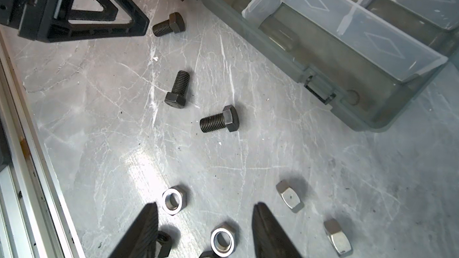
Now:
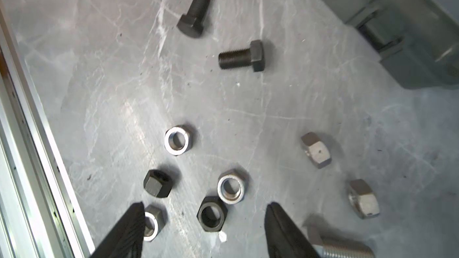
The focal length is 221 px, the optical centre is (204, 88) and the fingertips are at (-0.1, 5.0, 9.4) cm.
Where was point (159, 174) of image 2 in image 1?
[160, 235]
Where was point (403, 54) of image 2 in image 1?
[338, 108]
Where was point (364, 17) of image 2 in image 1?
[305, 80]
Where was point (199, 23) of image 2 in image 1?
[182, 97]
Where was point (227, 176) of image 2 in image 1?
[218, 229]
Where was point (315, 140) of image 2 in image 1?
[286, 187]
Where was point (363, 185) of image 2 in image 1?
[335, 224]
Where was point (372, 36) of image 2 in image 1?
[316, 93]
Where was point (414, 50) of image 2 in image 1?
[344, 105]
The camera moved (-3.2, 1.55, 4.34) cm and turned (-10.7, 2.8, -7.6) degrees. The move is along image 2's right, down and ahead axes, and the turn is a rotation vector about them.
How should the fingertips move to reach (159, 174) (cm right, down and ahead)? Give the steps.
Same point in image 1: (160, 235)
Lens distortion: small
With the camera's turn undone = (160, 235) rotated by (10.7, -2.8, 7.6) degrees = (138, 176)
Parallax in x = 138 - 159 = -21 px
Pixels from centre = 138 - 204 = -66 px
Depth = (focal length × move right - pixels from centre × move ahead) / parallax = (221 × (-3.2) - (-66) × 4.34) / (-21) = (-707.2 - (-286.44)) / (-21) = -420.76 / (-21) = 20.0 cm
Right of the camera ≈ -4.1 cm
Down from the camera ≈ 7.3 cm
From the fingertips = (right, down, depth) - fingertips = (-4.1, 7.3, 20.0) - (-0.1, 5.0, 9.4) = (-4.0, 2.3, 10.6) cm
Would closing now pinch that exact spot? no
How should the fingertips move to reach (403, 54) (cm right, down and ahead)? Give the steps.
Same point in image 1: (338, 108)
Lens distortion: small
With the camera's turn undone = (338, 108) rotated by (10.7, -2.8, 7.6) degrees = (322, 83)
Parallax in x = 322 - 403 = -81 px
Pixels from centre = 322 - 204 = 118 px
Depth = (focal length × move right - pixels from centre × move ahead) / parallax = (221 × (-3.2) - 118 × 4.34) / (-81) = (-707.2 - 512.12) / (-81) = -1219.32 / (-81) = 15.1 cm
Right of the camera ≈ 13.7 cm
Down from the camera ≈ -2.1 cm
From the fingertips = (right, down, depth) - fingertips = (13.7, -2.1, 15.1) - (-0.1, 5.0, 9.4) = (13.8, -7.1, 5.7) cm
Would closing now pinch that exact spot? no
